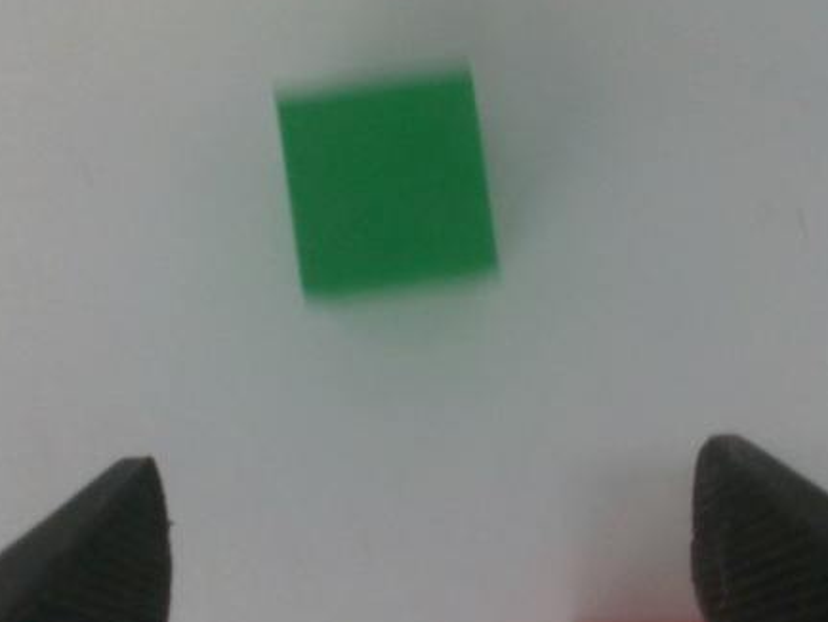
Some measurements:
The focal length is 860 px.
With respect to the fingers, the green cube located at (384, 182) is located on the left.
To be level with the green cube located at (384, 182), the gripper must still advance 9.6 cm.
